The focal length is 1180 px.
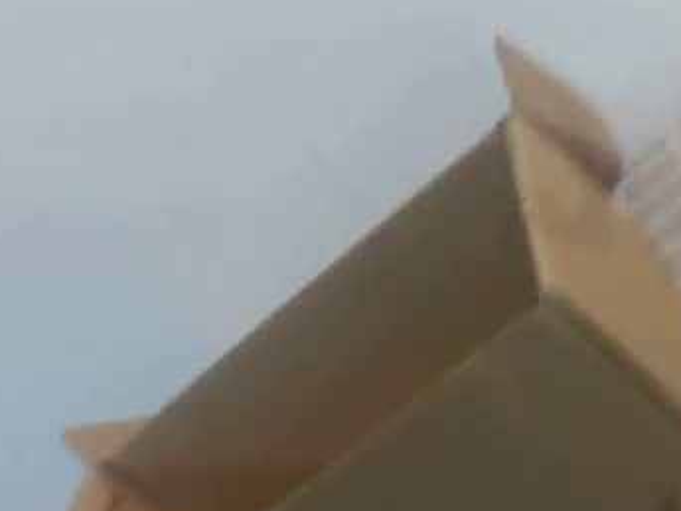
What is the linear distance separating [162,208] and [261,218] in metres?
0.066

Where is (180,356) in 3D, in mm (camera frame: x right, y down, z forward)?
(-115, 73, 854)

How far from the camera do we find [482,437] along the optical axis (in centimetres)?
40.3

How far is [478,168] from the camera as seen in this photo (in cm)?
57.7

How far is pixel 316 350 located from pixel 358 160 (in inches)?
7.54

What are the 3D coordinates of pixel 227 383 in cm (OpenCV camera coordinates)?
(-6.1, 6.9, 63.8)

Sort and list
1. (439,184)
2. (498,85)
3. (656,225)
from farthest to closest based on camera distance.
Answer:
(498,85)
(656,225)
(439,184)

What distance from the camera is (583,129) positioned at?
0.705m

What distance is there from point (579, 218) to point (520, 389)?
5.40 inches

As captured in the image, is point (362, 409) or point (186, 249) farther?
point (186, 249)

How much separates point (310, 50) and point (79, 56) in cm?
14.4

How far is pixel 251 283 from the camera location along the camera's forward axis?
82.5cm

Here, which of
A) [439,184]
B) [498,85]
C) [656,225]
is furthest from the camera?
[498,85]

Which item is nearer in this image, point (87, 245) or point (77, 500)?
point (77, 500)

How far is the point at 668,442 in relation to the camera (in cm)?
40.3

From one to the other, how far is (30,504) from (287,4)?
439 millimetres

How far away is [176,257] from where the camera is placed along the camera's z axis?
817 mm

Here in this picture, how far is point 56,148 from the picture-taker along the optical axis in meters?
0.781

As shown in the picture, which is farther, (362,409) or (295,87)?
(295,87)

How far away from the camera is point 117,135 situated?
77.6 cm

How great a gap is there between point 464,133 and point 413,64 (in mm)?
56

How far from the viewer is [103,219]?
0.804 metres

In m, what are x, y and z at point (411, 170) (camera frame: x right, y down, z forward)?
(0.047, -0.056, 0.780)
